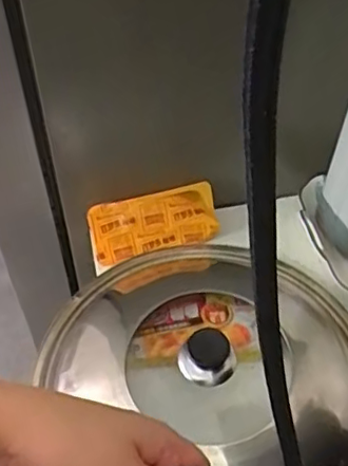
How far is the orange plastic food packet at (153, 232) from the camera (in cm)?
73.8
